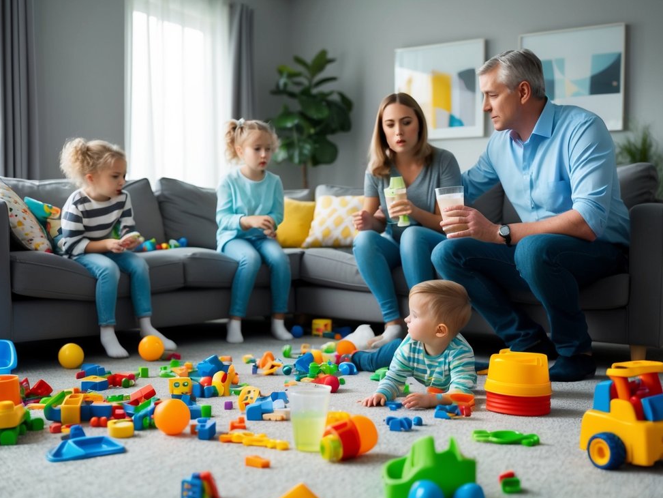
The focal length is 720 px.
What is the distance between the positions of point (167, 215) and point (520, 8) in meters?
3.28

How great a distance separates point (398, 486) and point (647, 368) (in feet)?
2.17

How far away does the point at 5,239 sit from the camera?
8.92ft

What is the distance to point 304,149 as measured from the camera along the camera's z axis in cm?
595

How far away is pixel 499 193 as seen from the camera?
3519 millimetres

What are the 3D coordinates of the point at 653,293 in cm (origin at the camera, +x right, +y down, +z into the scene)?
(118, 16, 261)

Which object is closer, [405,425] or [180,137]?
[405,425]

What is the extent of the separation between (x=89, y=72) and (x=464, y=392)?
3.78m

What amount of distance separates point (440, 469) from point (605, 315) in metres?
1.69

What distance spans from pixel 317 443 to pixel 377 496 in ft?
1.02

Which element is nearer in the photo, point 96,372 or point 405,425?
point 405,425

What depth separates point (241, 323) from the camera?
4.22 metres

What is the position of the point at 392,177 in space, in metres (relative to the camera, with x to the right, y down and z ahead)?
(0.24, -0.29, 2.90)

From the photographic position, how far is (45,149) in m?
4.59

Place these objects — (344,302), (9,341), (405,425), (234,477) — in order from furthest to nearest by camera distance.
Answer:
(344,302), (9,341), (405,425), (234,477)

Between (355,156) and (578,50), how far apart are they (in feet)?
6.73

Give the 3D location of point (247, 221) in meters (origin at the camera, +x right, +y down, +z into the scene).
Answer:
(-0.42, -0.14, 3.58)

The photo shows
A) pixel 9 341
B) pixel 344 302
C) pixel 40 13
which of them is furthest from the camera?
pixel 40 13

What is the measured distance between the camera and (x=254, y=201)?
3716 mm

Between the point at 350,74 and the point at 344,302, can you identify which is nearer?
the point at 344,302

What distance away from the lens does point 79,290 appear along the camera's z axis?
2956 mm

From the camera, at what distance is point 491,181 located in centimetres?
292

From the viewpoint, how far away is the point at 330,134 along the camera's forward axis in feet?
20.1
